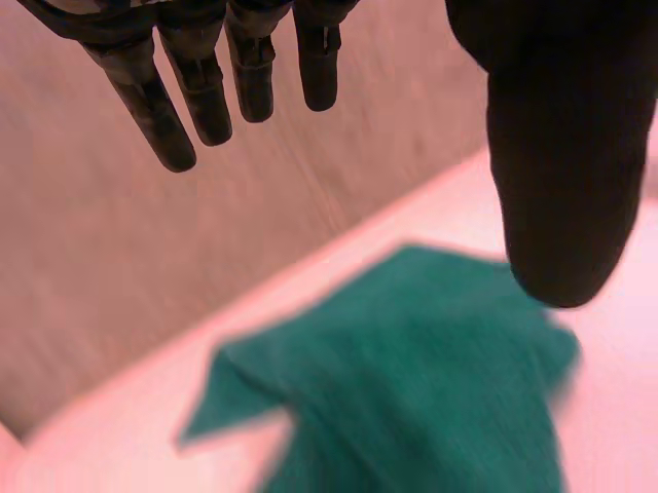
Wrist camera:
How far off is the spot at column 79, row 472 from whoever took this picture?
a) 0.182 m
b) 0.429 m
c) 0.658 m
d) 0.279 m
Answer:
b) 0.429 m
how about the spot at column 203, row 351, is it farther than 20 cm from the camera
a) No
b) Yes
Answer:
b) Yes
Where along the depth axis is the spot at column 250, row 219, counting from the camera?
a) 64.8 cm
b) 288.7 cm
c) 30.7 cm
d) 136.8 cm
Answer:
a) 64.8 cm
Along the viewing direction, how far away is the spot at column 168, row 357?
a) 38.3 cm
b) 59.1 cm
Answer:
b) 59.1 cm
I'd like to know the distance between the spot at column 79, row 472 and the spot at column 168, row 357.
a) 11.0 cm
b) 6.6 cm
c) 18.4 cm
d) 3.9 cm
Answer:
c) 18.4 cm
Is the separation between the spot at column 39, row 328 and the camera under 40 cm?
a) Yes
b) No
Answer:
b) No
